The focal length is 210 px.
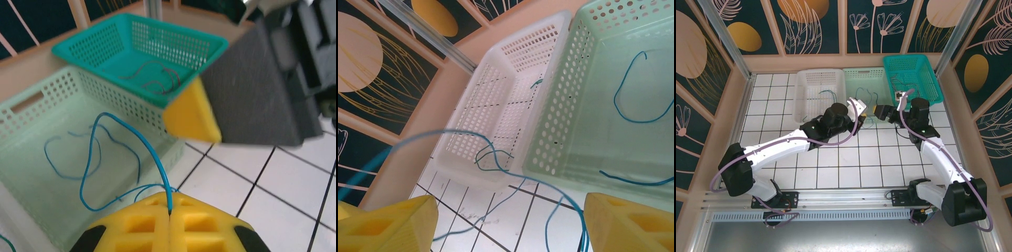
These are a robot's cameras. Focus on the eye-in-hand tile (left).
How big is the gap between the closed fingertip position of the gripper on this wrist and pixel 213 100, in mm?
51

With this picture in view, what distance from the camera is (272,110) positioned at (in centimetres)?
9.1

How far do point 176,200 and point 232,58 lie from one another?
0.213ft

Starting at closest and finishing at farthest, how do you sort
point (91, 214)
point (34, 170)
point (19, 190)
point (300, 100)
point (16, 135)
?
point (300, 100)
point (91, 214)
point (19, 190)
point (34, 170)
point (16, 135)

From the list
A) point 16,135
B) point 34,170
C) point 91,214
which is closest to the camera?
point 91,214

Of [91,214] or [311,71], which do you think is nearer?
[311,71]

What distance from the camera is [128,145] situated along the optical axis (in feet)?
1.366

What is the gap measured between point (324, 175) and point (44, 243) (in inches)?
16.94

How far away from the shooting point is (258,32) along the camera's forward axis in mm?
87

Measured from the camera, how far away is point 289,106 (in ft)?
0.299

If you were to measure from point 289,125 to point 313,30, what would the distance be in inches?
1.69

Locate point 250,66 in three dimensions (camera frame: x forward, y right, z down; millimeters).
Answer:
(90, 36, -26)

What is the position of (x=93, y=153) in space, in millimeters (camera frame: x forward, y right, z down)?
(406, -145, 52)

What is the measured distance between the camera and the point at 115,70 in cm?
58.7

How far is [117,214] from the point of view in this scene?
72 millimetres

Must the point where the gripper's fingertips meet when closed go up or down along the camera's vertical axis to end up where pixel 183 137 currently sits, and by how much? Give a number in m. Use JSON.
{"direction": "up", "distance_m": 0.029}

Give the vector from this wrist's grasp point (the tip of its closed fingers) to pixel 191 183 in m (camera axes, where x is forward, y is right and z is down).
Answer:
(0.268, 0.041, 0.063)

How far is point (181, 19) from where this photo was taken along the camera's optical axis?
0.662 metres

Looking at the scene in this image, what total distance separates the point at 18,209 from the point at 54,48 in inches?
15.03

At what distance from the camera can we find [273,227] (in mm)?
309

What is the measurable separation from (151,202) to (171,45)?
0.545 metres

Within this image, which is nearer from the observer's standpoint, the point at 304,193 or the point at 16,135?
the point at 304,193

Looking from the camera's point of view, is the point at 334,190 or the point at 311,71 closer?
the point at 311,71

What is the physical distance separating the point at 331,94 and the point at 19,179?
1.499 feet

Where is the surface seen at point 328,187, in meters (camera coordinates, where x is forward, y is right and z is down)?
(0.347, 0.273, 0.102)

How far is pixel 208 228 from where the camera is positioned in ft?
0.238

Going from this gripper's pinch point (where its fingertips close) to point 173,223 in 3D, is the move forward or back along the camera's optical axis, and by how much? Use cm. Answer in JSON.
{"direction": "back", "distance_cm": 2.8}
